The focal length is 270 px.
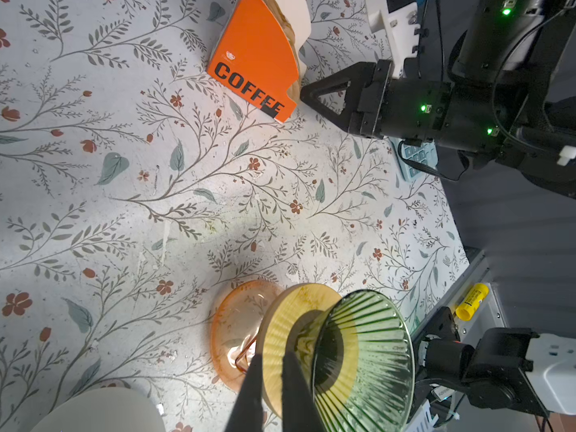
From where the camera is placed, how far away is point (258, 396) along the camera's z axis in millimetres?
74

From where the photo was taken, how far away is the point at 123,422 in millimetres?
168

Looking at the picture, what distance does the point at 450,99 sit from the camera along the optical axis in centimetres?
26.8

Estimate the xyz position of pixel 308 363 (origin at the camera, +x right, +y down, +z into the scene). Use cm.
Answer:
(1.4, 9.3, 18.6)

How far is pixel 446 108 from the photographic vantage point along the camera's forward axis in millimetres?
269

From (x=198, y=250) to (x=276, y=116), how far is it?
18.6 centimetres

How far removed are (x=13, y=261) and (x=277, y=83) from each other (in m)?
0.279

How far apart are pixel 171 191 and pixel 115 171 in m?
0.052

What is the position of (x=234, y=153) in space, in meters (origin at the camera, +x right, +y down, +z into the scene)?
(-0.063, -0.069, 0.317)

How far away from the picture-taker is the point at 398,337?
20.9 cm

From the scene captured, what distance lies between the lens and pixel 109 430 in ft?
0.517

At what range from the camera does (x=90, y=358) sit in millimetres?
214

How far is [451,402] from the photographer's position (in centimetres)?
47.5

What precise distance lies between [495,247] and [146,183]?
0.690 m

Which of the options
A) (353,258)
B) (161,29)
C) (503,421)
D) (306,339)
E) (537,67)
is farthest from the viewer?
(503,421)

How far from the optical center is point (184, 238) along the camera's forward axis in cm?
27.0

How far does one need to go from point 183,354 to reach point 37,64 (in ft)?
0.897

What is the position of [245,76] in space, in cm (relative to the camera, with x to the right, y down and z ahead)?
(-4.9, -14.6, 30.2)

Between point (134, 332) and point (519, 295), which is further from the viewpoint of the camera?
point (519, 295)

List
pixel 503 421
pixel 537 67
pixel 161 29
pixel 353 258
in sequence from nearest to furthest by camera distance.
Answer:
1. pixel 537 67
2. pixel 161 29
3. pixel 353 258
4. pixel 503 421

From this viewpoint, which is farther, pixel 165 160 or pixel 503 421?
pixel 503 421

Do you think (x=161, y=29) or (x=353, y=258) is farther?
(x=353, y=258)

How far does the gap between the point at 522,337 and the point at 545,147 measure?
0.833 feet
